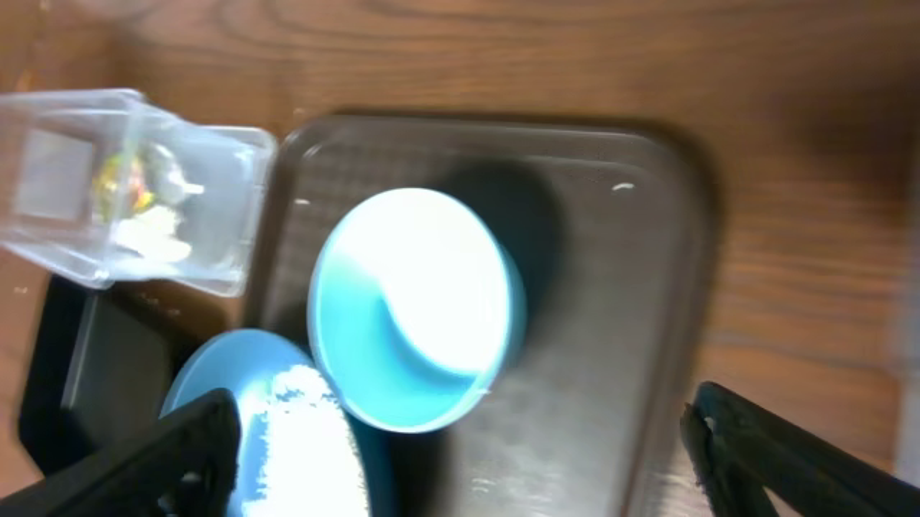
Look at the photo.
The lateral move that lines the hand up with the light-blue bowl located at <417, 313> is 2.4cm left.
Measured at the fingertips, my distance to the black tray located at <590, 198> is 17.0cm.
The forward distance from the fingertips along the gripper's pointing direction to the light-blue bowl located at <417, 313> is 16.9cm.
